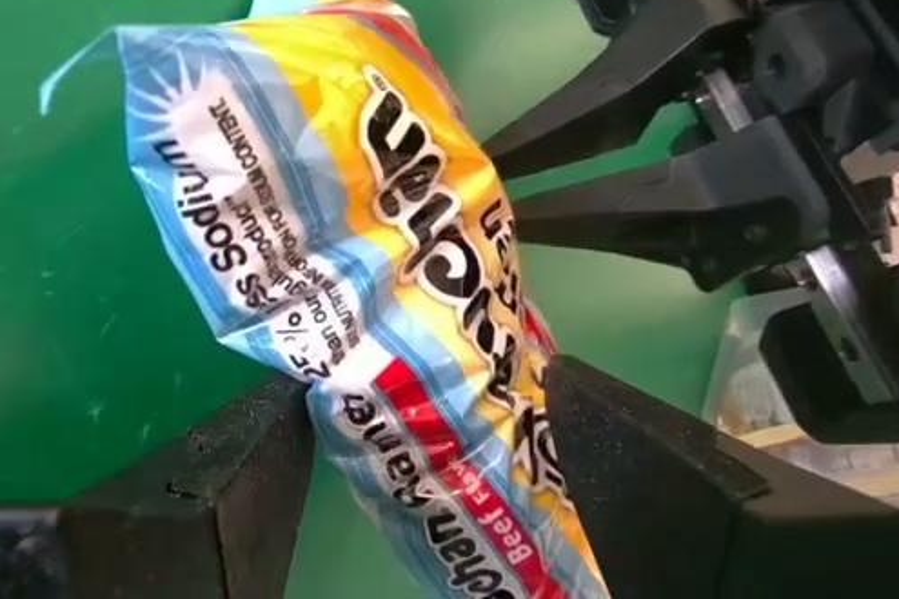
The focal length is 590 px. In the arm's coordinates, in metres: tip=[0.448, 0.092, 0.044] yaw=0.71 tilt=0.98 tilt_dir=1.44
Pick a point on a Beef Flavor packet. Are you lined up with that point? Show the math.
Beef Flavor packet: at (395, 309)
Where the gripper would land if it went straight down: (435, 380)
Gap right in the picture ≈ -0.013 m
Gap up in the picture ≈ 0.011 m
Picture right, in the arm's axes = (cos(yaw), sin(yaw)) = (cos(0.71), sin(0.71)) = (0.758, 0.652)
Picture up, in the arm's axes = (-sin(yaw), cos(yaw)) = (-0.652, 0.758)
Move = gap right × picture right + gap up × picture up = -0.013 × (0.758, 0.652) + 0.011 × (-0.652, 0.758) = (-0.017, 0.000) m
Goal = tip + move = (0.448, 0.092) + (-0.017, 0.000) = (0.431, 0.092) m
Distance to move = √((-0.017)² + 0.000²) = 0.017 m
Lined up (within 0.02 m)? 0.017 < 0.02, so yes
